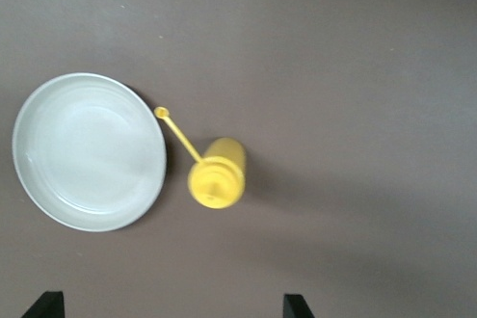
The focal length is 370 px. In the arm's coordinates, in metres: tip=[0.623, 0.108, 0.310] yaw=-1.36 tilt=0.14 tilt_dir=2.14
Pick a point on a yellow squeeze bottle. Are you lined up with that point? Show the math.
Yellow squeeze bottle: at (217, 172)
Where the gripper would land: (212, 204)
Gap right in the picture ≈ 0.005 m
Gap up in the picture ≈ 0.030 m
Picture right, in the arm's axes = (cos(yaw), sin(yaw)) = (cos(-1.36), sin(-1.36)) = (0.209, -0.978)
Picture up, in the arm's axes = (-sin(yaw), cos(yaw)) = (0.978, 0.209)
Move = gap right · picture right + gap up · picture up = 0.005 · (0.209, -0.978) + 0.030 · (0.978, 0.209) = (0.030, 0.001) m
Goal = tip + move = (0.623, 0.108) + (0.030, 0.001) = (0.653, 0.109) m
Distance to move = √(0.030² + 0.001²) = 0.030 m
Lined up (within 0.02 m)? 0.030 ≥ 0.02, so no
